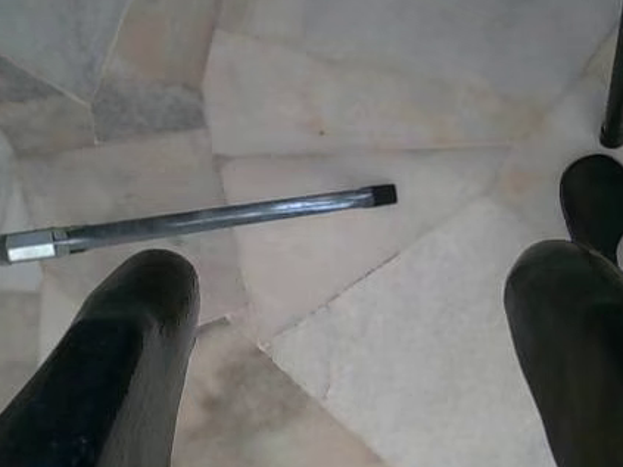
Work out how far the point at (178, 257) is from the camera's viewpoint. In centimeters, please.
10.0 centimeters
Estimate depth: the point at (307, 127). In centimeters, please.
66.6 centimeters
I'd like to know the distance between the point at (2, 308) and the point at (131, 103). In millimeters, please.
374 millimeters
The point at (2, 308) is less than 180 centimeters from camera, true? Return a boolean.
True
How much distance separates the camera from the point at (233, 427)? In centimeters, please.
73.6 centimeters
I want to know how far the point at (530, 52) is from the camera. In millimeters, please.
587 millimeters
